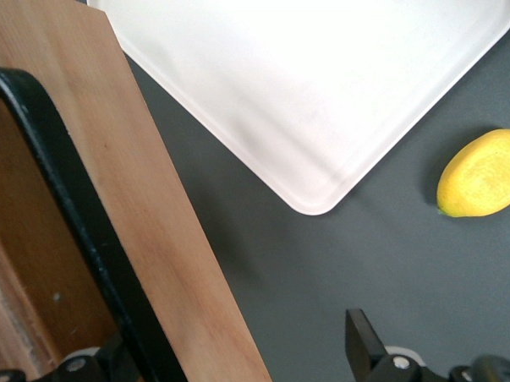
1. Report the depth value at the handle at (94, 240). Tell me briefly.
Looks like 0.104 m.
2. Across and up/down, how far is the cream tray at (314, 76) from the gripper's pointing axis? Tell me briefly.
You'd move 0.056 m to the right and 0.157 m up.
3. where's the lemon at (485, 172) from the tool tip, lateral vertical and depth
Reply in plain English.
To get to the lemon at (485, 172): 0.188 m to the right, 0.064 m up and 0.120 m forward.
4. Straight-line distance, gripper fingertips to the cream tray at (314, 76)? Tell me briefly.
Around 0.253 m to the cream tray at (314, 76).
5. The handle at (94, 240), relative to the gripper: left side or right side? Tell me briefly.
Easy: left.
